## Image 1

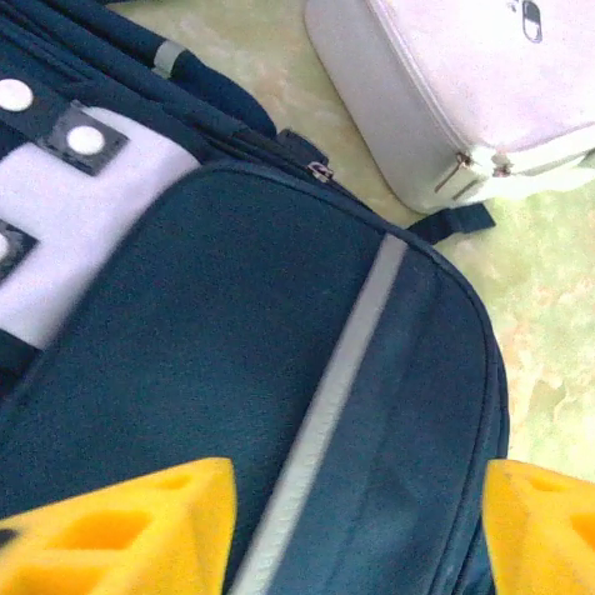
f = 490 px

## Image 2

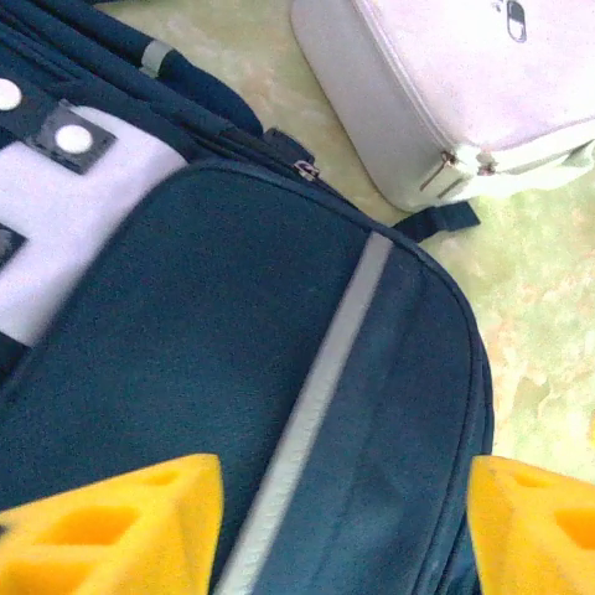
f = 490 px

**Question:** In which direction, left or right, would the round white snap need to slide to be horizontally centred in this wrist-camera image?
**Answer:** right

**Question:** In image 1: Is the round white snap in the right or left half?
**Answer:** left

